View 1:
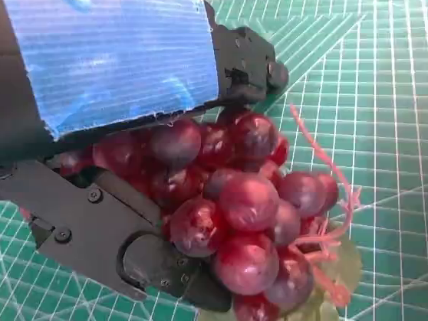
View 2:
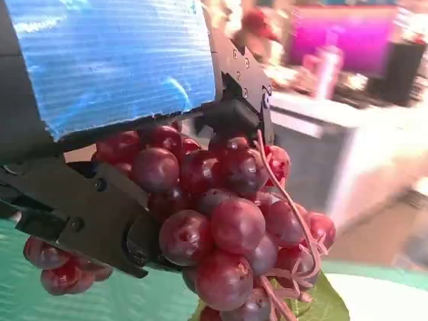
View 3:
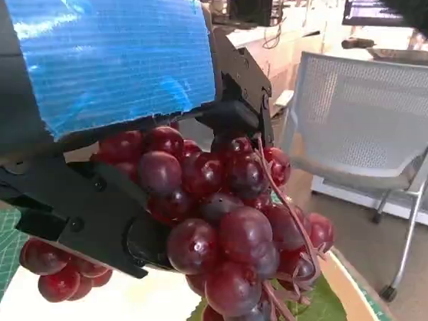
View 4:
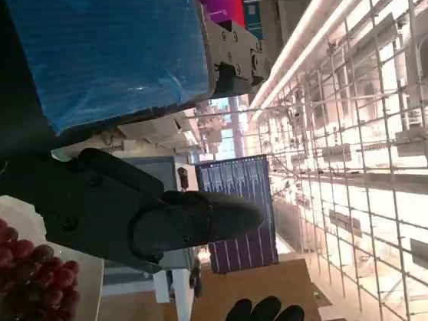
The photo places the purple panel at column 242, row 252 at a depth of one hundred fifty-three centimetres.
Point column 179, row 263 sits one hundred twenty-eight centimetres from the camera.
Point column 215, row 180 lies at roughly one hundred sixty centimetres from the camera.
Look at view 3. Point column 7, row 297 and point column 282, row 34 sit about two hundred forty-nine centimetres from each other.
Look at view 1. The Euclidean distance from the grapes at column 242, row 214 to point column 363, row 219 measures eight centimetres.
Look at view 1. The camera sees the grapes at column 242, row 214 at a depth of eight centimetres.
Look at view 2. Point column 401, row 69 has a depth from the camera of one hundred eighty-eight centimetres.
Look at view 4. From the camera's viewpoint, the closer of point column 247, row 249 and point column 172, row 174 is point column 172, row 174.
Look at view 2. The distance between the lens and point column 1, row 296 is twenty-eight centimetres.
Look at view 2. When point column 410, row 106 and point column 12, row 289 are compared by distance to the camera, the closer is point column 12, row 289.
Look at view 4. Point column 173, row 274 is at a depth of one hundred thirty-one centimetres.
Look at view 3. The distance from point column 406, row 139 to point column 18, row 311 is one hundred seventeen centimetres.
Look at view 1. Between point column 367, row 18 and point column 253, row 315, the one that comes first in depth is point column 253, row 315.
